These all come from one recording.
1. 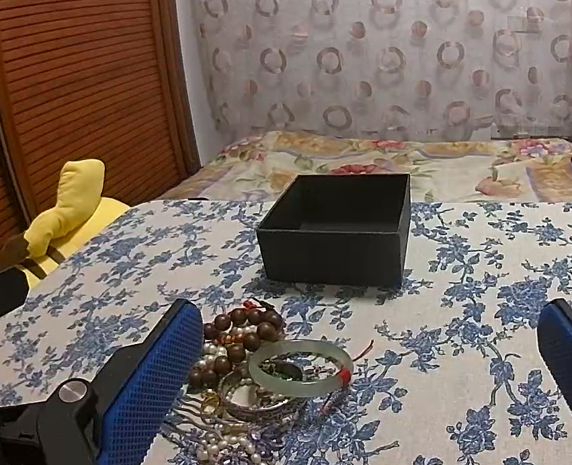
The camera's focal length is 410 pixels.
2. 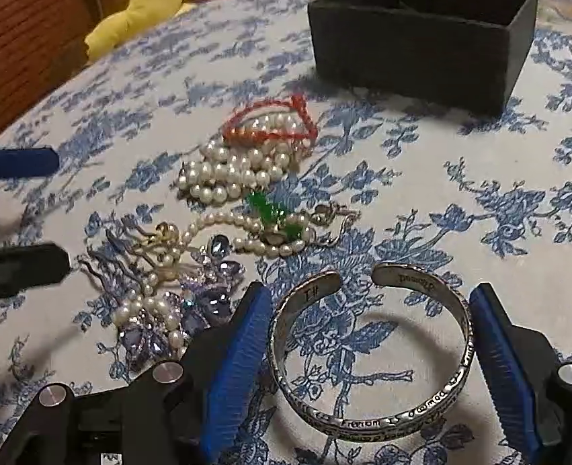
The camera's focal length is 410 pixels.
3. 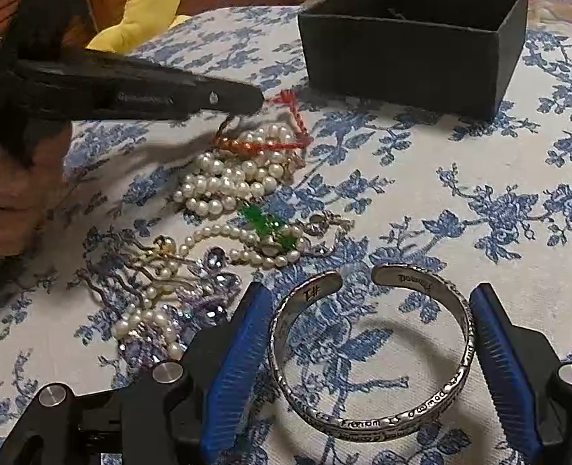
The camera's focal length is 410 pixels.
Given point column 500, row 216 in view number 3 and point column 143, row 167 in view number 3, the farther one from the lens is point column 143, row 167 in view number 3.
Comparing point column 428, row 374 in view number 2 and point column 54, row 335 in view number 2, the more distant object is point column 54, row 335 in view number 2.
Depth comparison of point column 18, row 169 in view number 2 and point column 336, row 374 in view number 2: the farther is point column 18, row 169 in view number 2.
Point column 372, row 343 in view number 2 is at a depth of 0.14m.
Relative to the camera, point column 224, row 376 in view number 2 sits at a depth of 0.09m.
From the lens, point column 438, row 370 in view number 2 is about 0.13m away.
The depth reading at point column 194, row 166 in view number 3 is 0.23m.
